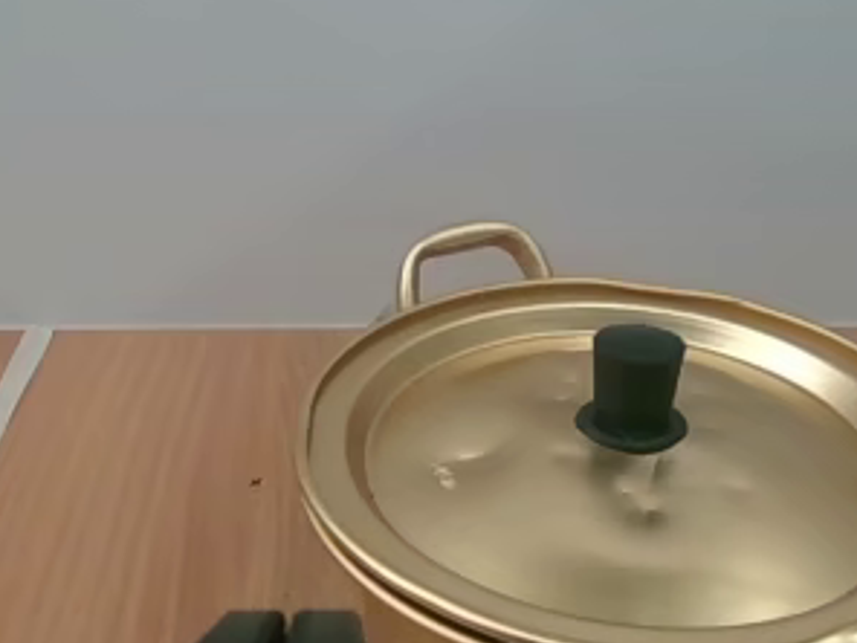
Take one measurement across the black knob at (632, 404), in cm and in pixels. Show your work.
Real size ≈ 3.2 cm
Opposite edges: (632, 325), (632, 453)
Size in pixels = 453 - 325 = 128 px
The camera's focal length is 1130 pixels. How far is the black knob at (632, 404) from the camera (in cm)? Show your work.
Distance = focal length · real size / size in pixels = 1130 · 3.2 / 128 = 28.2 cm
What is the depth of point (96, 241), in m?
0.48
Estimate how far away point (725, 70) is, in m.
0.45
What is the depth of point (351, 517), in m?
0.26
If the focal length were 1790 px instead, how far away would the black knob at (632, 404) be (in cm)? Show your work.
Distance = focal length · real size / size in pixels = 1790 · 3.2 / 128 = 44.8 cm
